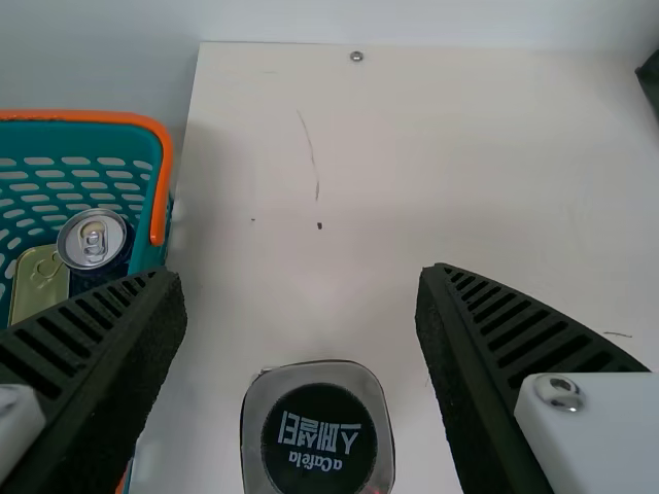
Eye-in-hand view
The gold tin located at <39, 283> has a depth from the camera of 41.2 cm.
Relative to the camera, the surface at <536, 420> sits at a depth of 6.2 cm.
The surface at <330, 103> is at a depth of 40.8 cm.
